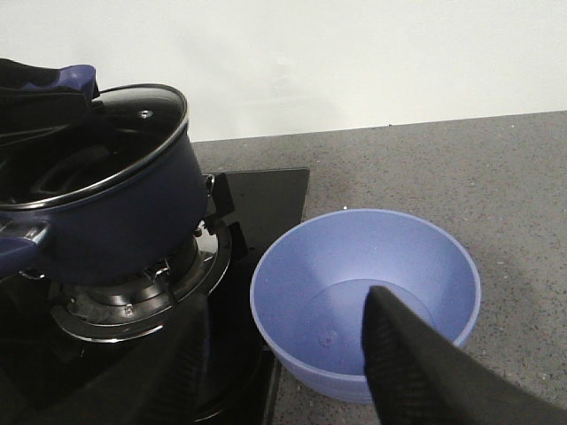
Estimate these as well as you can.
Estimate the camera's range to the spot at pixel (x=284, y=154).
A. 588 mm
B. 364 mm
A
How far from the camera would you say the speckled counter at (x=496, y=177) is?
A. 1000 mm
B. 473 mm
B
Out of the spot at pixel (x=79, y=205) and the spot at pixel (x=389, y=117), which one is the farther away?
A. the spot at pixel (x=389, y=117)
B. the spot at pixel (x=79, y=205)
A
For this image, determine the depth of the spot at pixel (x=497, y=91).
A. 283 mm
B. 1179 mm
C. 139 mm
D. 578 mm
D
